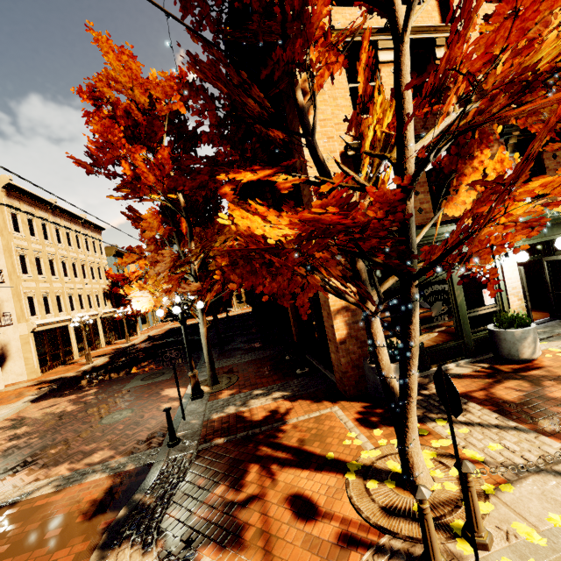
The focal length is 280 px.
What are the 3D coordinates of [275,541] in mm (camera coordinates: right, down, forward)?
(-63, 3432, 3691)

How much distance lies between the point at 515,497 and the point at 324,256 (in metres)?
3.98

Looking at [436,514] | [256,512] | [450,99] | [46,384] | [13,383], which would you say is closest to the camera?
[450,99]

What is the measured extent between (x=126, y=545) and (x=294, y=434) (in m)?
3.21

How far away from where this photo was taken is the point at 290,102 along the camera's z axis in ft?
24.0

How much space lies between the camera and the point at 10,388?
16672 mm

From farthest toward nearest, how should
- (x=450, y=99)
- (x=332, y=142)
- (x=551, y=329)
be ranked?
(x=551, y=329), (x=332, y=142), (x=450, y=99)

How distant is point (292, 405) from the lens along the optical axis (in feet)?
24.1

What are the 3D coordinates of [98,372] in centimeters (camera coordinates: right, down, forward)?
(-1118, 563, 1723)

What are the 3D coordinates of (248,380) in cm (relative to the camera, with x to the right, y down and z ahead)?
(-113, 355, 993)

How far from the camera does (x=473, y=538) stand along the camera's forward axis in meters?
2.88

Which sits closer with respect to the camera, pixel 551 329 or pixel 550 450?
pixel 550 450

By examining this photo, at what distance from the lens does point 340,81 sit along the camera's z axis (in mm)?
7523

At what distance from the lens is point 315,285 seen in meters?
3.20

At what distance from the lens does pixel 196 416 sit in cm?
774

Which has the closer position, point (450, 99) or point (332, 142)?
point (450, 99)

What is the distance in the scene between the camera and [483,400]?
5.88 metres

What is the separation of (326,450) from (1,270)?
21.9 m

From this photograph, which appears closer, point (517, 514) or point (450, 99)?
point (450, 99)

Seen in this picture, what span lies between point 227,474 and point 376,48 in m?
10.8

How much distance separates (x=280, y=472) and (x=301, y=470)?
352mm

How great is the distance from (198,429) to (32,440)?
6.04 metres

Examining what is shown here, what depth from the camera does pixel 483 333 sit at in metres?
8.06
